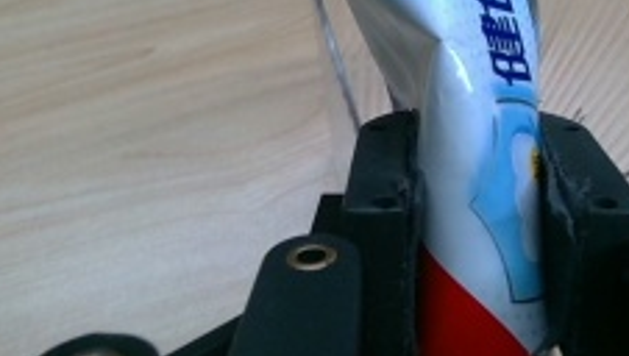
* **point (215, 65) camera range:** 0.316 m
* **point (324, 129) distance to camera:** 0.297 m
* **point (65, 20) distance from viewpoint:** 0.330 m
